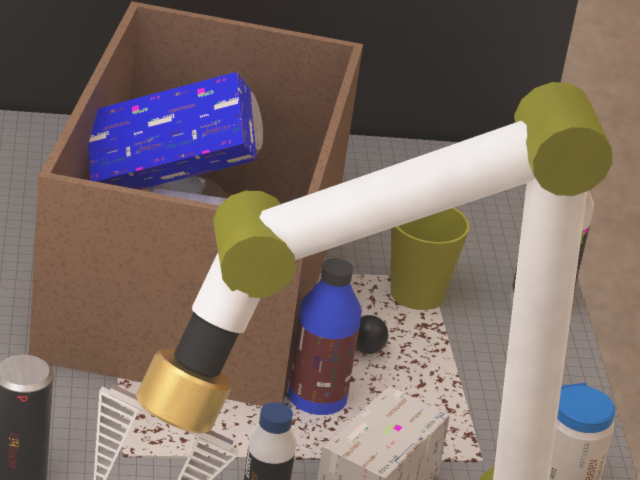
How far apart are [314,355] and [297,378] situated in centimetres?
4.1

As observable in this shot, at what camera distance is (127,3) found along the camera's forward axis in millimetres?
2398

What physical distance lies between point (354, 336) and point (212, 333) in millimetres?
364

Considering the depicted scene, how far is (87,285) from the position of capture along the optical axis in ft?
6.555

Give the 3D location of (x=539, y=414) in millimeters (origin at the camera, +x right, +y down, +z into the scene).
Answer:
(180, 143, 1680)

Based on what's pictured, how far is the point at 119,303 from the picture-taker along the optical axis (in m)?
2.004

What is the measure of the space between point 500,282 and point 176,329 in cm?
44.0

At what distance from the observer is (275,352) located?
6.581ft

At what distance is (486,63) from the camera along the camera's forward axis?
2476 mm

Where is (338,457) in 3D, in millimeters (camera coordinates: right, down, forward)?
(17, 200, 1882)

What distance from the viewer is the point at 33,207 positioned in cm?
229.4

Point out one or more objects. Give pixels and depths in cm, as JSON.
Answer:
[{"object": "bottle", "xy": [326, 342], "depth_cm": 199.4}, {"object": "box", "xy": [387, 441], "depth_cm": 190.4}]

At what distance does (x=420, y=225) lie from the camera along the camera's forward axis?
223.2cm

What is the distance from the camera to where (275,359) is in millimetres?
2010

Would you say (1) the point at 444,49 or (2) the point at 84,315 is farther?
(1) the point at 444,49

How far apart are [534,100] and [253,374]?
57.3 cm

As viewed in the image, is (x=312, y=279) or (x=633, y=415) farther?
(x=633, y=415)

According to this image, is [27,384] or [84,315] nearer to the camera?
[27,384]
